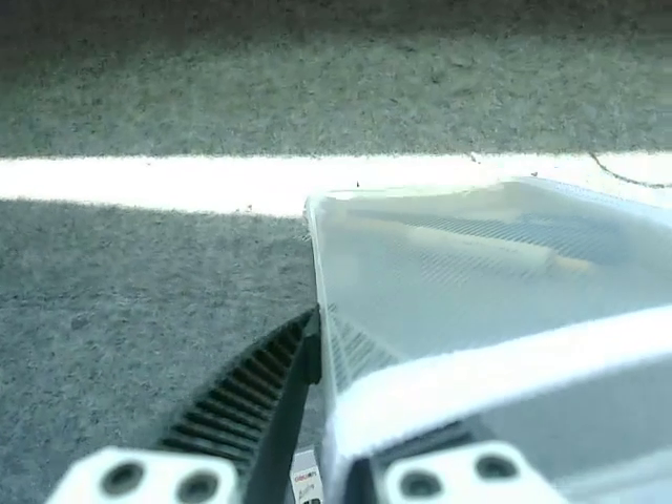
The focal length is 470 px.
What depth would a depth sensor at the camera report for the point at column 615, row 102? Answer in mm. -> 331 millimetres
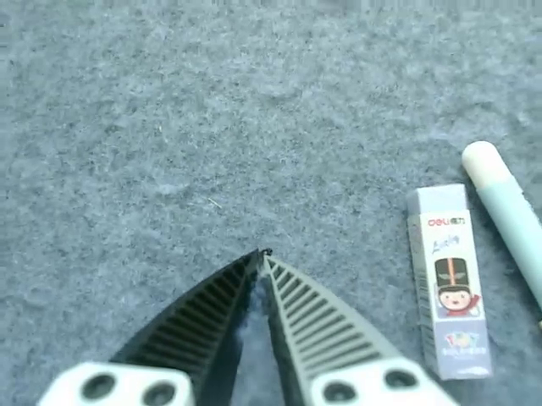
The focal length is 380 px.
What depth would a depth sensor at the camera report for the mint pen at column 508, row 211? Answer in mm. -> 125 millimetres
